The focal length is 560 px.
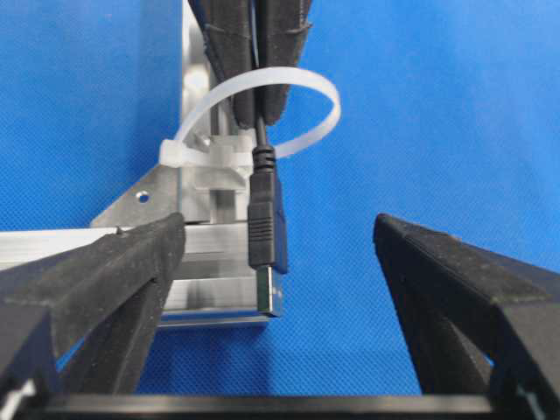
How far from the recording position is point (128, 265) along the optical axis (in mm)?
112

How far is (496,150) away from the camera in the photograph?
233 mm

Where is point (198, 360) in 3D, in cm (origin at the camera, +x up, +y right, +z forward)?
(-5.4, -2.5, 19.3)

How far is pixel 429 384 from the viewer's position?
11.9 centimetres

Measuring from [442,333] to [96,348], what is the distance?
75mm

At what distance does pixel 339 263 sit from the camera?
21.0 centimetres

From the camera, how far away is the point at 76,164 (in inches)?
8.66

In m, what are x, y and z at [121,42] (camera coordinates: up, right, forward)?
(0.072, -0.066, 0.245)

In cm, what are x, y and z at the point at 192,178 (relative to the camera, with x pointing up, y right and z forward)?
(0.9, -2.6, 18.6)

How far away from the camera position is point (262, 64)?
16.5cm

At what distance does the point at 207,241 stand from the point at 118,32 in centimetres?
12.0

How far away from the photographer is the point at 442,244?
118mm

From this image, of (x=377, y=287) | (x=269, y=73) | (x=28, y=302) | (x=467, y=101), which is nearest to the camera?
(x=28, y=302)

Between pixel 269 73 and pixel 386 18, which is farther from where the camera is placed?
pixel 386 18

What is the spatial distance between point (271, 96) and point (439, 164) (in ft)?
0.318

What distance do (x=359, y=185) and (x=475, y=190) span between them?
0.047 meters

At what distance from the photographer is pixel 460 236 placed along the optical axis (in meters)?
0.217

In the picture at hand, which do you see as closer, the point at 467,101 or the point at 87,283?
the point at 87,283

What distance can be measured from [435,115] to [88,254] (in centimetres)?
17.5

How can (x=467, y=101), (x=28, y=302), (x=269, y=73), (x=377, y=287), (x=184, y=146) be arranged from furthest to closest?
(x=467, y=101) → (x=377, y=287) → (x=184, y=146) → (x=269, y=73) → (x=28, y=302)

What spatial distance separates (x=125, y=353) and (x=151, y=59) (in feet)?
0.514

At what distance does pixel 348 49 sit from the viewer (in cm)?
25.1

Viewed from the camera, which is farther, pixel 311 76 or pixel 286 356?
pixel 286 356
